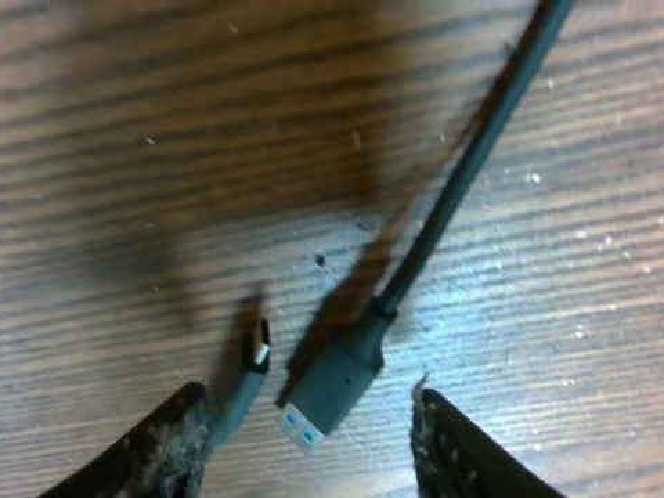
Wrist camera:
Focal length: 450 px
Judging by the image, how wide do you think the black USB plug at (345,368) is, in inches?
0.5 inches.
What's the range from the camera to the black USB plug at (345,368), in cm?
10.3 centimeters.
